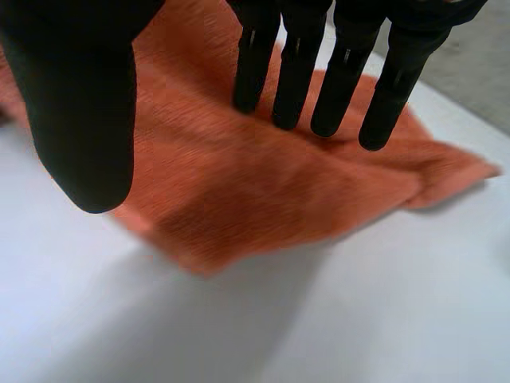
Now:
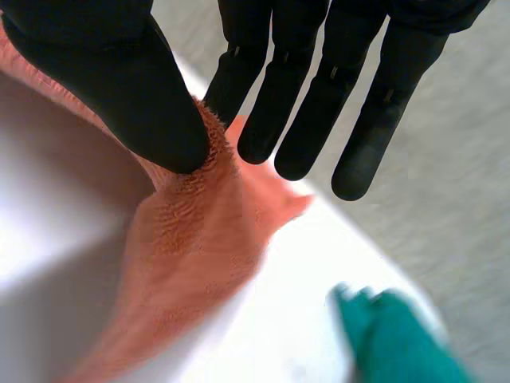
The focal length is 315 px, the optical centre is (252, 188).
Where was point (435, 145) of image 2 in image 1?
out of view
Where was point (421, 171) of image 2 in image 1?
out of view
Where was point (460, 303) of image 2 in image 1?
out of view
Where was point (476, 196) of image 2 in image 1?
out of view
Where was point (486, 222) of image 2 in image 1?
out of view
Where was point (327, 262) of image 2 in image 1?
out of view
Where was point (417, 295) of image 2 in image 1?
out of view
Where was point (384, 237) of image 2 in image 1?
out of view
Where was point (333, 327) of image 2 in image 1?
out of view
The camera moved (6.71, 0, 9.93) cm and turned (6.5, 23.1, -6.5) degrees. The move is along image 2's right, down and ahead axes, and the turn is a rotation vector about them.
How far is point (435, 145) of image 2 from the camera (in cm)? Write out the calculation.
Match in image 1: out of view, so can't triangulate
Depth by eye ≈ 49.7 cm
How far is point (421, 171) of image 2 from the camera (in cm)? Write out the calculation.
Match in image 1: out of view, so can't triangulate
Depth by eye ≈ 51.3 cm
